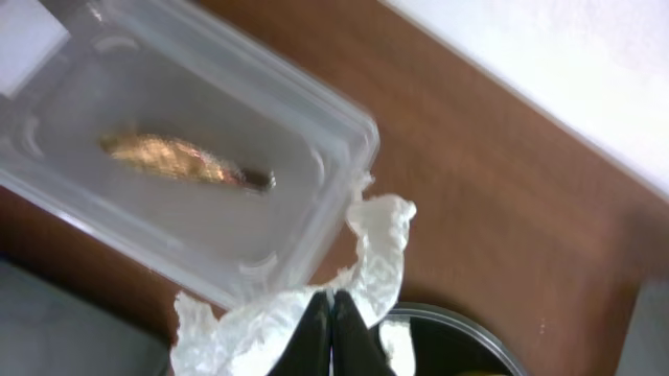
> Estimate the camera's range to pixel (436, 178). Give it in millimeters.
I'd say 409mm.
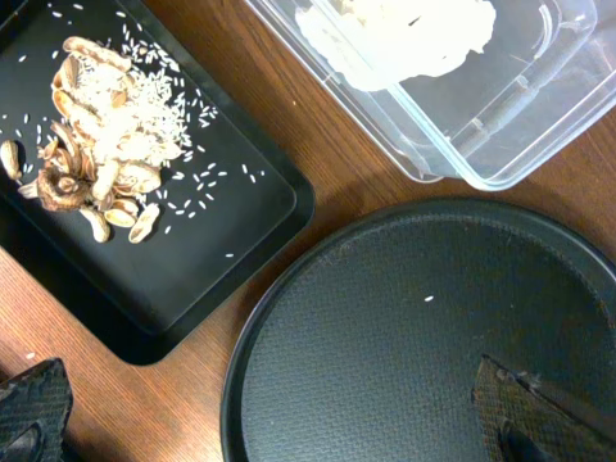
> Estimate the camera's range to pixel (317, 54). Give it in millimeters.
I'd say 313mm.
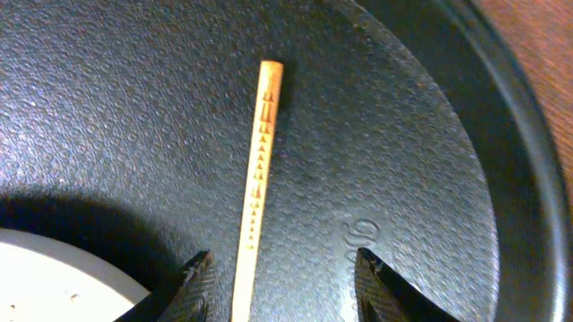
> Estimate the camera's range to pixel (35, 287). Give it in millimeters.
I'd say 115mm.
